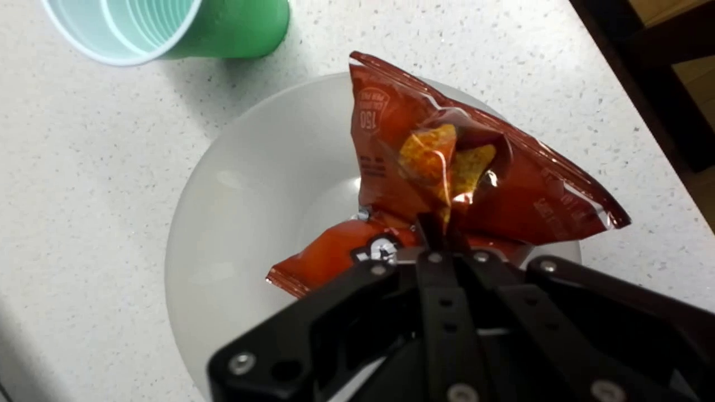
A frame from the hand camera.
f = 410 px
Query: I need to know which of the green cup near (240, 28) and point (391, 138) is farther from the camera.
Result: I think the green cup near (240, 28).
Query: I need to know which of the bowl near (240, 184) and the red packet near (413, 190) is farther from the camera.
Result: I think the bowl.
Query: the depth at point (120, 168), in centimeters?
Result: 34.5cm.
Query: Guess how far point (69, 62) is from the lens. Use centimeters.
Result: I'd say 33.7cm.
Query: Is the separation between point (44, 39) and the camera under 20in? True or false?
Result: true
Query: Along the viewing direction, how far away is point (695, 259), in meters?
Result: Its depth is about 0.248m.
